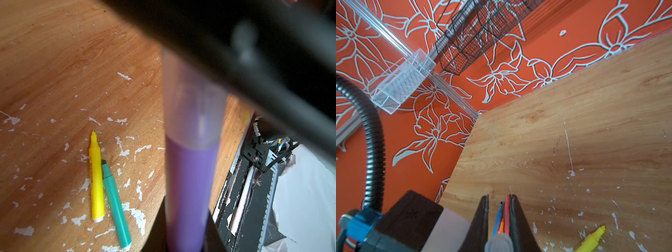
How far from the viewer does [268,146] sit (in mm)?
358

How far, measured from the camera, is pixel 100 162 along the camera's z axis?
0.766ft

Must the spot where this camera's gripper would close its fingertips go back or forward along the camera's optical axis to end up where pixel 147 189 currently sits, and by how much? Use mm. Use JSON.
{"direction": "forward", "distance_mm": 154}

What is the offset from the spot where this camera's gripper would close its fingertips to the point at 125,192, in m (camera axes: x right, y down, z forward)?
(-0.075, 0.052, 0.144)

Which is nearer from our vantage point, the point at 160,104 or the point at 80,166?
the point at 80,166

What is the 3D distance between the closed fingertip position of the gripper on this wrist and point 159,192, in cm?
17.0

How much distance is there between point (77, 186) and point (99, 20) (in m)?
0.314

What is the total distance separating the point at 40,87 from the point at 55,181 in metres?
0.144

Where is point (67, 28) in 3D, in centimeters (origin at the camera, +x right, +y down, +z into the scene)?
(-19.4, -17.9, 29.0)

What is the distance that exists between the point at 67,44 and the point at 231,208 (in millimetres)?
441

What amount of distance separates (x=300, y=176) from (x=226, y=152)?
253 millimetres

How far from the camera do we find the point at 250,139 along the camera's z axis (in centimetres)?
34.5

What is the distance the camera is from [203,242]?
0.068m

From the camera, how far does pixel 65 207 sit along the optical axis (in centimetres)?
21.4

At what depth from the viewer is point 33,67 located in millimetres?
253

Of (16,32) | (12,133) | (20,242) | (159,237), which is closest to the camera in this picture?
(159,237)

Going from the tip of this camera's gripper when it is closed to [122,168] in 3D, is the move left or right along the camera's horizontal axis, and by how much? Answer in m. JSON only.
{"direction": "left", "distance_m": 0.083}

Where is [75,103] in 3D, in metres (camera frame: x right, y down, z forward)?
(-0.156, -0.036, 0.256)

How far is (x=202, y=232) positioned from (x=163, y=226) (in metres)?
0.021

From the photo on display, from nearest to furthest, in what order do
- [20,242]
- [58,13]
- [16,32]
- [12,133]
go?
[20,242]
[12,133]
[16,32]
[58,13]

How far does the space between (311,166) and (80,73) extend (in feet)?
2.104

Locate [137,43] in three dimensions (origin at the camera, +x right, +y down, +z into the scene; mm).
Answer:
(-68, -178, 330)

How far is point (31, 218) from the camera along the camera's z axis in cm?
20.2

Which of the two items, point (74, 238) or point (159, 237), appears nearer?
point (159, 237)

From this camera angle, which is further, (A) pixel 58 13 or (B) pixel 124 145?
(A) pixel 58 13

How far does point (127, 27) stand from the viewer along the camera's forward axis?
335 millimetres

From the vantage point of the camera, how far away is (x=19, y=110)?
0.758ft
